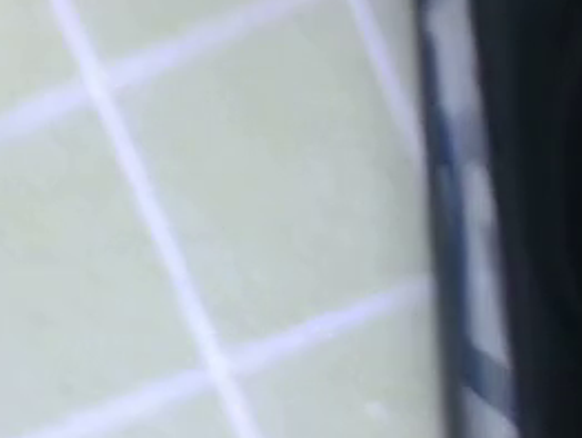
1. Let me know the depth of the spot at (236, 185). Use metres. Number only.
0.204
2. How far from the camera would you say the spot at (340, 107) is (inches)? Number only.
8.0
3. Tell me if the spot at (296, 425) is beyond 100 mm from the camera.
yes
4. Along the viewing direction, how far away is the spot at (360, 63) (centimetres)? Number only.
20.4
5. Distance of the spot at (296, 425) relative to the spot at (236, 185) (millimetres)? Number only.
38
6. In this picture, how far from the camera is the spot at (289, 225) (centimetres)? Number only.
20.4
